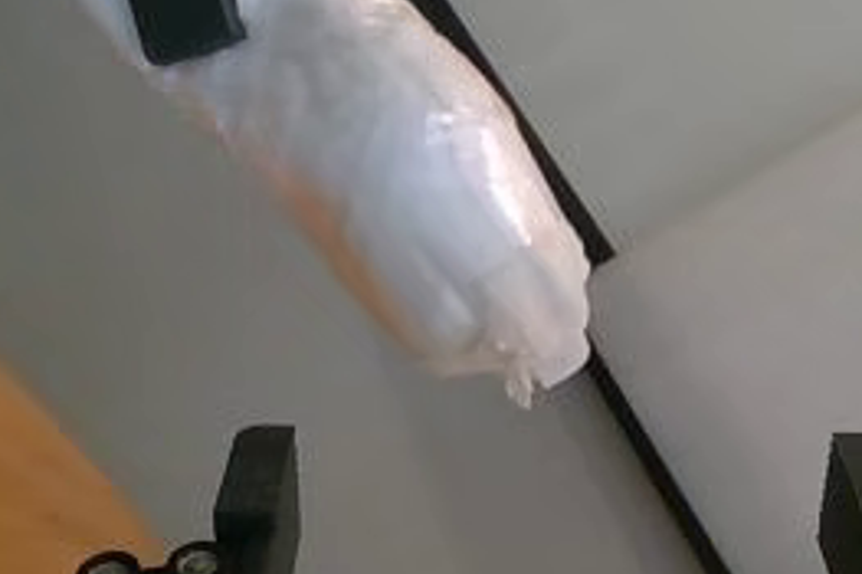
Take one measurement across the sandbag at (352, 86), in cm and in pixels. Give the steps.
Physical size ≈ 4.2 cm
Edges: (264, 171), (424, 17)
Size in pixels = √((424 − 264)² + (171 − 17)²) = 222 px
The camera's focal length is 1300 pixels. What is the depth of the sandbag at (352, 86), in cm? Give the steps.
Depth = focal length × physical size ÷ size in pixels = 1300 × 4.2 ÷ 222 = 24.6 cm
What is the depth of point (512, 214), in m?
0.234
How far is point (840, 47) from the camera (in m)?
0.915
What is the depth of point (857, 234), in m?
0.800
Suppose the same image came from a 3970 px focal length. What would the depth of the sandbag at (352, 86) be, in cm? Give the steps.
Depth = focal length × physical size ÷ size in pixels = 3970 × 4.2 ÷ 222 = 75.1 cm
